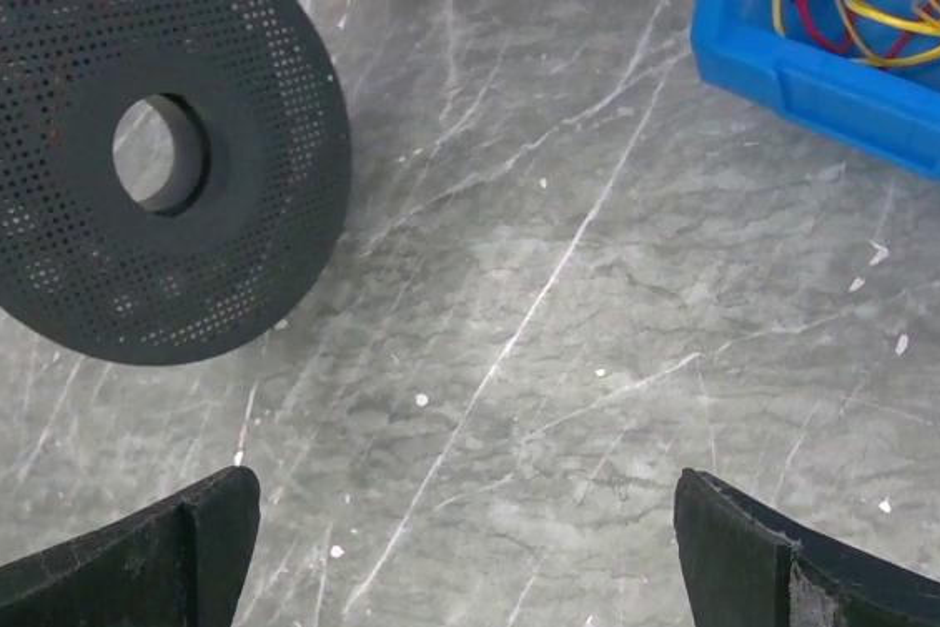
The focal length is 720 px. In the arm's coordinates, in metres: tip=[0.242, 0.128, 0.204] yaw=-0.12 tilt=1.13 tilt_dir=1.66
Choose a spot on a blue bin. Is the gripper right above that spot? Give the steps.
Blue bin: pixel (932, 115)
Going straight down, the gripper lands at: (657, 524)
Gap right in the picture ≈ 0.117 m
Gap up in the picture ≈ 0.140 m
Picture right, in the arm's axes = (cos(yaw), sin(yaw)) = (cos(-0.12), sin(-0.12)) = (0.993, -0.120)
Picture up, in the arm's axes = (-sin(yaw), cos(yaw)) = (0.120, 0.993)
Move = gap right × picture right + gap up × picture up = 0.117 × (0.993, -0.120) + 0.140 × (0.120, 0.993) = (0.133, 0.125) m
New position = tip + move = (0.242, 0.128) + (0.133, 0.125) = (0.375, 0.253) m
Length of the move = √(0.133² + 0.125²) = 0.183 m
Lined up (within 0.02 m)? 0.183 ≥ 0.02, so no
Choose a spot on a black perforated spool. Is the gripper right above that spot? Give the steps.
Black perforated spool: pixel (153, 283)
Going straight down, the gripper lands at: (657, 524)
Gap right in the picture ≈ -0.210 m
Gap up in the picture ≈ 0.111 m
Picture right, in the arm's axes = (cos(yaw), sin(yaw)) = (cos(-0.12), sin(-0.12)) = (0.993, -0.120)
Picture up, in the arm's axes = (-sin(yaw), cos(yaw)) = (0.120, 0.993)
Move = gap right × picture right + gap up × picture up = -0.210 × (0.993, -0.120) + 0.111 × (0.120, 0.993) = (-0.195, 0.135) m
New position = tip + move = (0.242, 0.128) + (-0.195, 0.135) = (0.047, 0.263) m
Length of the move = √((-0.195)² + 0.135²) = 0.237 m
Lined up (within 0.02 m)? 0.237 ≥ 0.02, so no
